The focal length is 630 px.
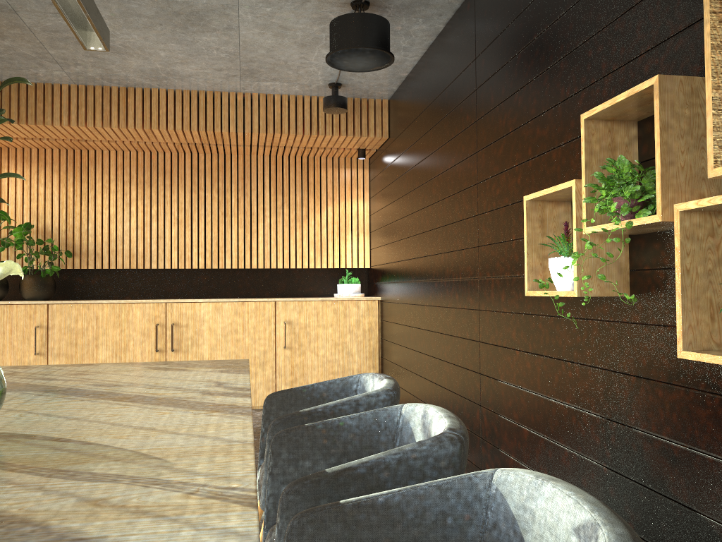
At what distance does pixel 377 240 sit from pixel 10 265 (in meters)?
5.78

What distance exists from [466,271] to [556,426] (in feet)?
5.15

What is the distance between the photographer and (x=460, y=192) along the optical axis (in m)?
4.70

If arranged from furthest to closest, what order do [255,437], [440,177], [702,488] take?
[255,437]
[440,177]
[702,488]

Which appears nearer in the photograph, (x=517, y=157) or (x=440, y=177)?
(x=517, y=157)

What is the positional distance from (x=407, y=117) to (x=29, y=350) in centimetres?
473

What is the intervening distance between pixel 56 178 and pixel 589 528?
299 inches

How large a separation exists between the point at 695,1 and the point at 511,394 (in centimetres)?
234

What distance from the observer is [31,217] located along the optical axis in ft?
24.1

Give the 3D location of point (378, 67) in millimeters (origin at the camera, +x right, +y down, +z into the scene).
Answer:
(136, -1543, 4742)

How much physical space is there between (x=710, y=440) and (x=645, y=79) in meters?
1.41

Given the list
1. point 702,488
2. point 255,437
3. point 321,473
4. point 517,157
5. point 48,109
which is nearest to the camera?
point 321,473

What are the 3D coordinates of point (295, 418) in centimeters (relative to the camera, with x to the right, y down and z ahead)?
(-28, 63, 265)

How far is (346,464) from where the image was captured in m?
1.82

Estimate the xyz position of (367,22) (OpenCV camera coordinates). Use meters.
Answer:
(0.05, -1.76, 4.44)

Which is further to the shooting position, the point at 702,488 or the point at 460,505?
the point at 702,488

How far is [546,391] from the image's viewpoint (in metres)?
3.38

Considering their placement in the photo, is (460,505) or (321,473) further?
(321,473)

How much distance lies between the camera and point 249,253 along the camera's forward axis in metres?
7.81

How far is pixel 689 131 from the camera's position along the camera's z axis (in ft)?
6.89

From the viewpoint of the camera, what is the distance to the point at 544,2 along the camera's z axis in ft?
11.1

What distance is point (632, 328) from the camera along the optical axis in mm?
2625

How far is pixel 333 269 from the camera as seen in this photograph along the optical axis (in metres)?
8.20
